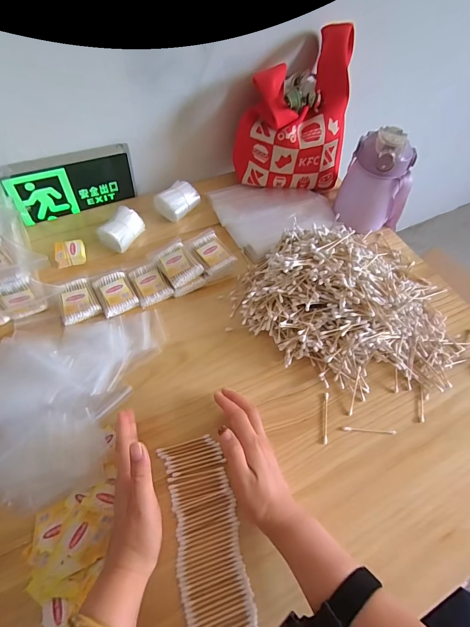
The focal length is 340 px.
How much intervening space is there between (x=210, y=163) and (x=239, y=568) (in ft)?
2.29

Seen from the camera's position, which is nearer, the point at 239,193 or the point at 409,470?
the point at 409,470

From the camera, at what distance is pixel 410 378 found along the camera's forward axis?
1.662ft

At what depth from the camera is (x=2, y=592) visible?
1.178 feet

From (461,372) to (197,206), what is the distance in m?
0.55

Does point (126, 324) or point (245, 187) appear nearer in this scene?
point (126, 324)

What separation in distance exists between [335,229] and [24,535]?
609 mm

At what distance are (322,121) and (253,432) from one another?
562 millimetres

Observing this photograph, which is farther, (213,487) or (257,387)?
(257,387)

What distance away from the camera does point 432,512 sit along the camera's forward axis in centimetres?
41.9

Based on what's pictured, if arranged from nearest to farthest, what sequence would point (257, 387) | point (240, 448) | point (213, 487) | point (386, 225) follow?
point (240, 448)
point (213, 487)
point (257, 387)
point (386, 225)

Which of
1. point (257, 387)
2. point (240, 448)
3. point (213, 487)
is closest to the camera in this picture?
point (240, 448)

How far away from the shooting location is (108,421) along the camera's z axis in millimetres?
450

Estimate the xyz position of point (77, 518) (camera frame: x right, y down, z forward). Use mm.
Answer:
(-184, 238, 394)

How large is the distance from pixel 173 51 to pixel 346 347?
566 millimetres

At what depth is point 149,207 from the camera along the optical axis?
70.3cm

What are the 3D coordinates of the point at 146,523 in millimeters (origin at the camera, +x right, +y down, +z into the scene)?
(-83, 197, 319)

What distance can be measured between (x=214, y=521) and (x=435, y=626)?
261mm

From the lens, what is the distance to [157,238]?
65.2cm

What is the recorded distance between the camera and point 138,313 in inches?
21.35

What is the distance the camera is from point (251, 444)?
1.244 feet

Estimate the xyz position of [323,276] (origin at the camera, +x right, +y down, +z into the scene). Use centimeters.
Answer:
(13.0, -5.4, 50.1)

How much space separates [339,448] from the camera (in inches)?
17.64
